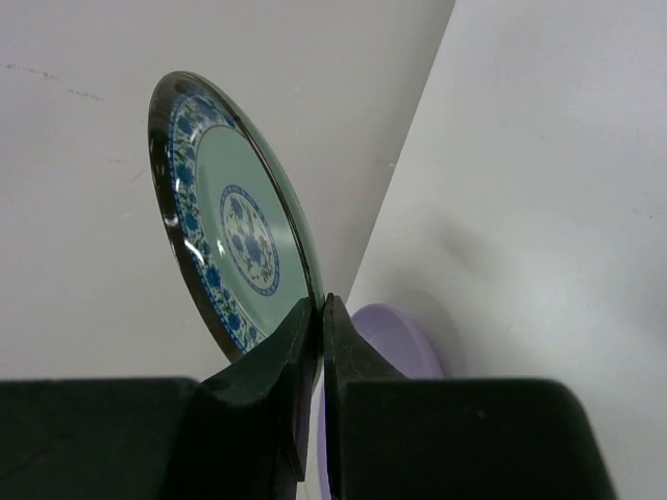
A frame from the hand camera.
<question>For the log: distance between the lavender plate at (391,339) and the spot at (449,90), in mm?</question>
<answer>217 mm</answer>
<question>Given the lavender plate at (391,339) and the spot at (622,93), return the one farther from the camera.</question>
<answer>The lavender plate at (391,339)</answer>
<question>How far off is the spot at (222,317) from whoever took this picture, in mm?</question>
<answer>209 mm</answer>
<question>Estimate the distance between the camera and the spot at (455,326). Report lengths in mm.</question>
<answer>280 mm</answer>
